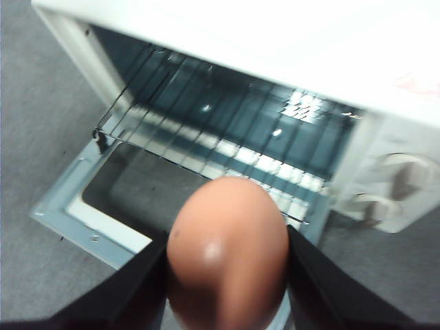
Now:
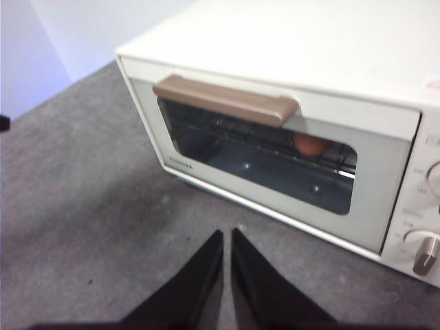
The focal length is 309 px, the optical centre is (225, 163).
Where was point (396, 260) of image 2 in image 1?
[346, 209]
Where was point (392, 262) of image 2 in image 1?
[343, 210]
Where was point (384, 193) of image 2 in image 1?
[342, 165]
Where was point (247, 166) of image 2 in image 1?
[206, 108]
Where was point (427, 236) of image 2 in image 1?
[377, 200]
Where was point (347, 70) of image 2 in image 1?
[314, 49]
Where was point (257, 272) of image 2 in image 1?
on the gripper
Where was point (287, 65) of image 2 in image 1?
[247, 35]
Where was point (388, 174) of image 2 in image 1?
[347, 153]
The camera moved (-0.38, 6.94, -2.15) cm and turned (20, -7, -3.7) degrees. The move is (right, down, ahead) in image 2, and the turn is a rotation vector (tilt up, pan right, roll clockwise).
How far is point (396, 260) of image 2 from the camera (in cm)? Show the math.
Match in image 1: (346, 209)
Lens distortion: small
Corrected for the turn = (346, 209) rotated by (-20, 7, 3.7) degrees = (405, 349)
Parallax in y = 349 − 260 = 89 px
Pixels from centre = 349 − 163 = 186 px
Depth = (focal length × move down − pixels from centre × move ahead) / parallax = (309 × 6.94 − 186 × (-2.15)) / 89 = (2144.46 − (-399.9)) / 89 = 2544.36 / 89 = 28.6 cm
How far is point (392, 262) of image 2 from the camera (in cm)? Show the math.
Match in image 1: (343, 210)
Lens distortion: small
Corrected for the turn = (343, 210) rotated by (-20, 7, 3.7) degrees = (401, 350)
Parallax in y = 350 − 262 = 88 px
Pixels from centre = 350 − 163 = 187 px
Depth = (focal length × move down − pixels from centre × move ahead) / parallax = (309 × 6.94 − 187 × (-2.15)) / 88 = (2144.46 − (-402.05)) / 88 = 2546.51 / 88 = 28.9 cm
